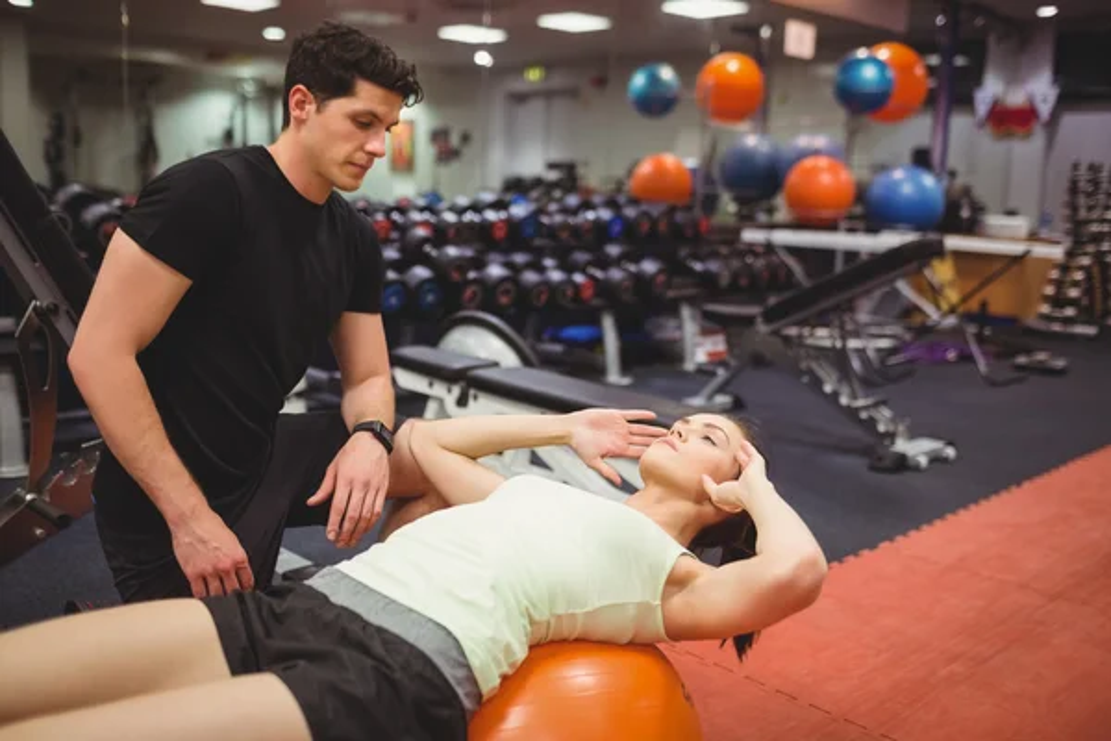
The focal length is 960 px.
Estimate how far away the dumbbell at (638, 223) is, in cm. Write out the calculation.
Edge pixels: (639, 203), (639, 248)
Real size ≈ 26.5 cm
Size in the image = 248 - 203 = 45 px
Distance from the camera = focal length * real size / size in the image = 960 * 26.5 / 45 = 565.3 cm
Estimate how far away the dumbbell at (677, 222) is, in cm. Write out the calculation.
Edge pixels: (656, 224), (703, 224)
Real size ≈ 29.0 cm
Size in the image = 703 - 656 = 47 px
Distance from the camera = focal length * real size / size in the image = 960 * 29.0 / 47 = 592.3 cm
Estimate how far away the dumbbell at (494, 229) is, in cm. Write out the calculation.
Edge pixels: (494, 208), (501, 246)
Real size ≈ 20.8 cm
Size in the image = sqrt((501 - 494)^2 + (246 - 208)^2) = 39 px
Distance from the camera = focal length * real size / size in the image = 960 * 20.8 / 39 = 512.0 cm
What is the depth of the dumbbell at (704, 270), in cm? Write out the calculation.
Edge pixels: (682, 265), (731, 268)
Real size ≈ 29.5 cm
Size in the image = sqrt((731 - 682)^2 + (268 - 265)^2) = 49 px
Distance from the camera = focal length * real size / size in the image = 960 * 29.5 / 49 = 578.0 cm
